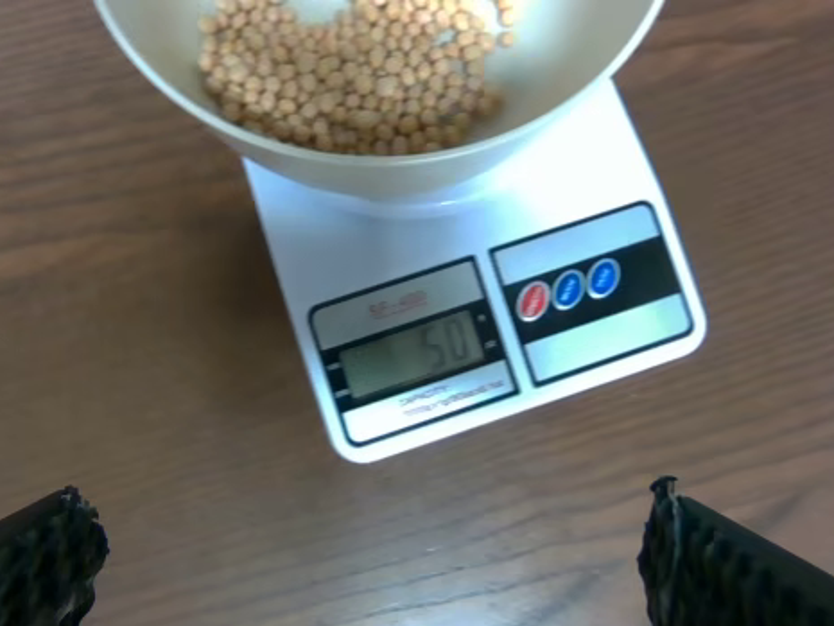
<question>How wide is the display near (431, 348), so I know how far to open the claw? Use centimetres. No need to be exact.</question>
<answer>2</answer>
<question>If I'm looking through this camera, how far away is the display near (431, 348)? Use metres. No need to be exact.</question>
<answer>0.22</answer>
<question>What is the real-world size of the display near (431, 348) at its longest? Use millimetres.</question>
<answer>51</answer>
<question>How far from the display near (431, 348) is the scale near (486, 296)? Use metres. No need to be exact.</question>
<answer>0.03</answer>
